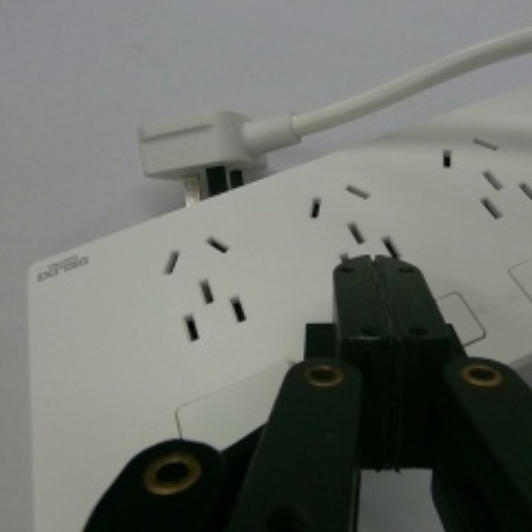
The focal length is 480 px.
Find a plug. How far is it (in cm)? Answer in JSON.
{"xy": [205, 149], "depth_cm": 15.0}
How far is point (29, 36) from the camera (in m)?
0.27
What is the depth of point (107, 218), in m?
0.18
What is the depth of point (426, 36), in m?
0.23
